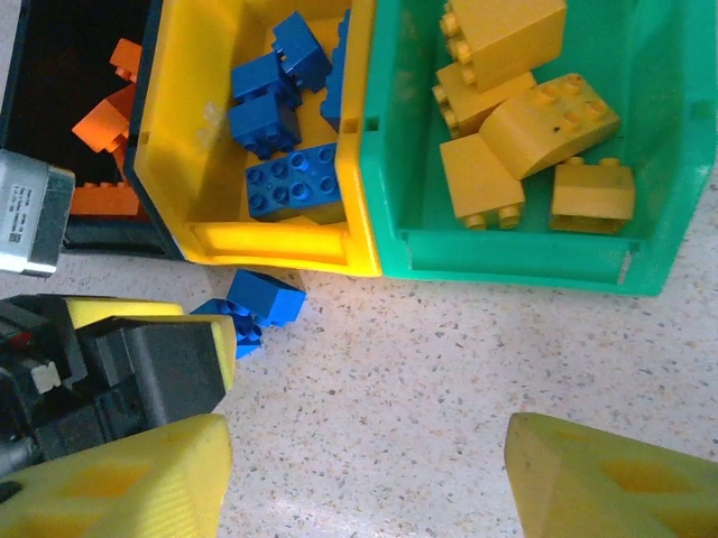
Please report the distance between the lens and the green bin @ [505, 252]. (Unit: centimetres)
19.0

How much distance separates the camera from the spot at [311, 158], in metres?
0.228

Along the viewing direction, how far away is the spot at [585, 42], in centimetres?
22.6

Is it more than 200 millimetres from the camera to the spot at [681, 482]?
No

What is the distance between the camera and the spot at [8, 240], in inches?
5.9

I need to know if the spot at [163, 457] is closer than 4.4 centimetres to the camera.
No

